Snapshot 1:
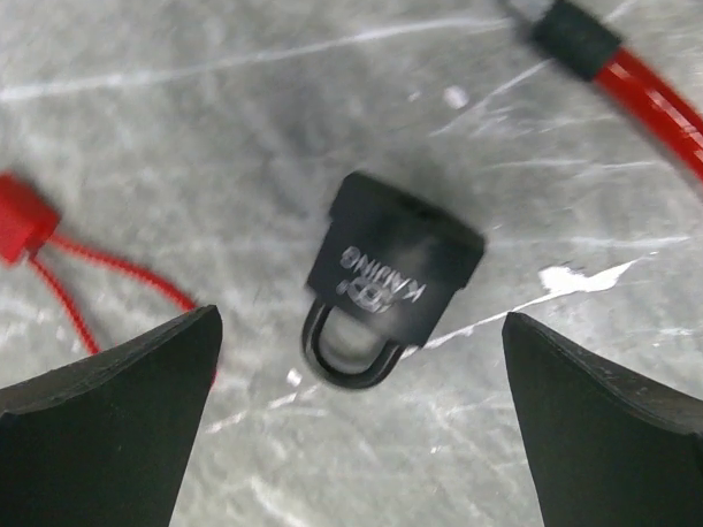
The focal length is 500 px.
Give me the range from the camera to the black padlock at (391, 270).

17.6 centimeters

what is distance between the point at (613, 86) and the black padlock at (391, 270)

9.5 centimeters

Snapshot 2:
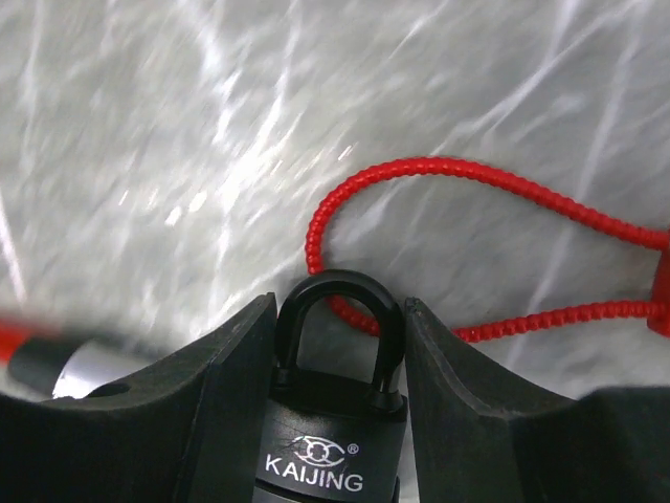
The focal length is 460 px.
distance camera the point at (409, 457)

16.4 centimeters

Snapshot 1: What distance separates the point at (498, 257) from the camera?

19.3 centimeters

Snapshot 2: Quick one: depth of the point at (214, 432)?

8.4 centimeters

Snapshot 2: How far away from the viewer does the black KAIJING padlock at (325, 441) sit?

14.0 centimeters

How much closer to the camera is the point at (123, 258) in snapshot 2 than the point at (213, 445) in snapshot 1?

9.4 centimeters

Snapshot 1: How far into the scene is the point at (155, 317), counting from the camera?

24.8 centimeters

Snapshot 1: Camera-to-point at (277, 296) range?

22.6 centimeters

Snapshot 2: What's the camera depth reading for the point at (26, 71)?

15.9 centimeters

